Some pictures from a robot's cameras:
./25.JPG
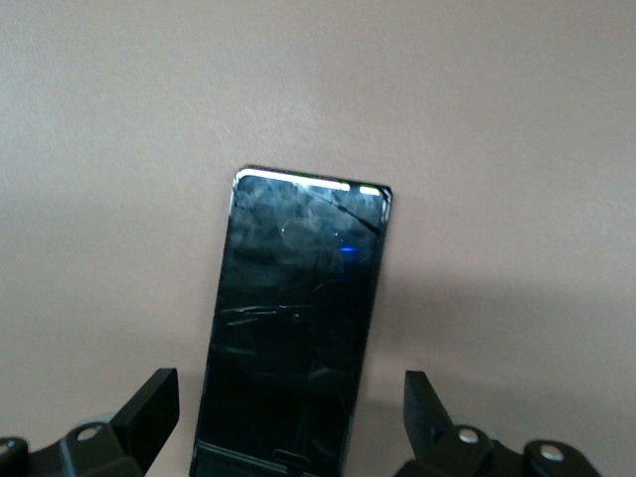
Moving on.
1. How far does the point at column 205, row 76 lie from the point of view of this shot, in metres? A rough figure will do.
0.19 m.
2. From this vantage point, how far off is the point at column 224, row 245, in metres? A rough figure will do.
0.19 m.
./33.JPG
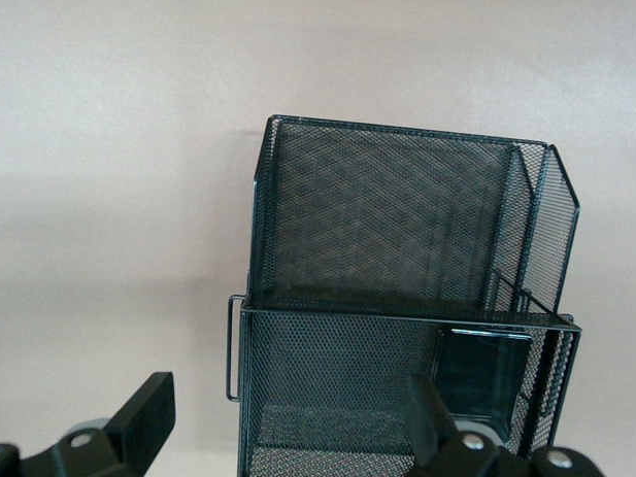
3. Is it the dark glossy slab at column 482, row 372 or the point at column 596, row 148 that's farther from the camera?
The point at column 596, row 148.
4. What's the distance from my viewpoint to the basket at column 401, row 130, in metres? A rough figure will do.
0.37 m.
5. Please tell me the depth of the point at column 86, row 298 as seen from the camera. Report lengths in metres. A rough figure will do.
0.43 m.
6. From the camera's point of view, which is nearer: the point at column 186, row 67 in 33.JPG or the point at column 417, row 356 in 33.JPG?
The point at column 417, row 356 in 33.JPG.
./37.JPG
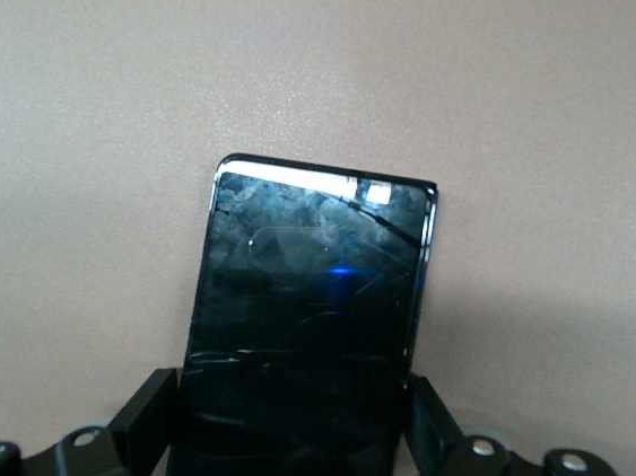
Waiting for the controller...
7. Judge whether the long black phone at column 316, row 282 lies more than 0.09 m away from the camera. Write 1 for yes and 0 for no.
1
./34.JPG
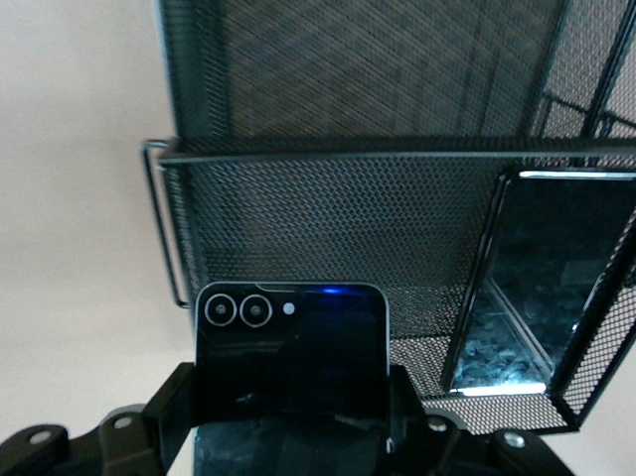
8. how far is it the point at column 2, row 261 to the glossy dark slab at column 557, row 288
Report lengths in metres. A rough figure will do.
0.42 m.
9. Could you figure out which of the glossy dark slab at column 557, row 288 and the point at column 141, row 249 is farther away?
The point at column 141, row 249.
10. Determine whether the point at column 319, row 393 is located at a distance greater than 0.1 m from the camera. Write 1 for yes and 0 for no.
1
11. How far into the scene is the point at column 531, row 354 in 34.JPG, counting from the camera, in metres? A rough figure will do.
0.25 m.
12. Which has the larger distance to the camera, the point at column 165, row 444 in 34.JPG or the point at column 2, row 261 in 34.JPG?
The point at column 2, row 261 in 34.JPG.
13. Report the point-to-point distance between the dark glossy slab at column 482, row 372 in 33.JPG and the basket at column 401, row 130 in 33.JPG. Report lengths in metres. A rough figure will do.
0.22 m.
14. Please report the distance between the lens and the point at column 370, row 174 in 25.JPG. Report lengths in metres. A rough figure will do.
0.18 m.
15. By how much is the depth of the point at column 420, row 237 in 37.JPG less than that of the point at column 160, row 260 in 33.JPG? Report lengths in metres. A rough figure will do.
0.29 m.
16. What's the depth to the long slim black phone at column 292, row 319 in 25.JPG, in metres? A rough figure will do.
0.18 m.
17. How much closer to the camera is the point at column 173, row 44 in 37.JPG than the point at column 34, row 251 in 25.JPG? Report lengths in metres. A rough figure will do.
0.04 m.
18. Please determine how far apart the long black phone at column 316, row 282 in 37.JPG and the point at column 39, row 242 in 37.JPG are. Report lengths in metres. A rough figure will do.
0.10 m.
